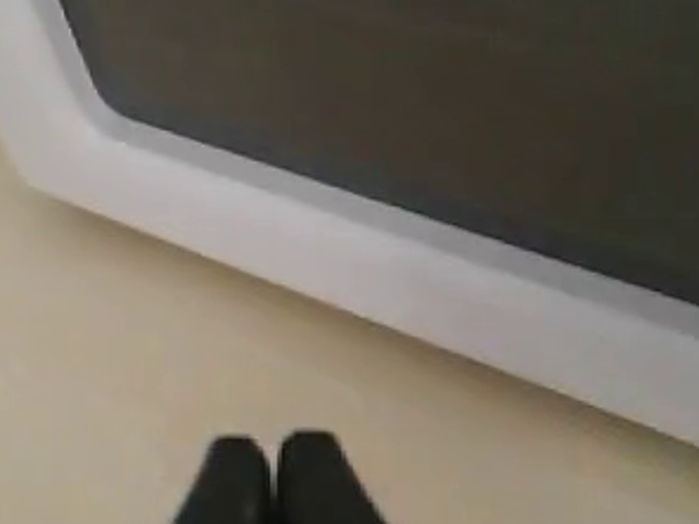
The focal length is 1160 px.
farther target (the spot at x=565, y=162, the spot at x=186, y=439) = spot at x=186, y=439
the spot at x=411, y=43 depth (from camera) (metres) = 0.300
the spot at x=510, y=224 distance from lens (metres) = 0.349
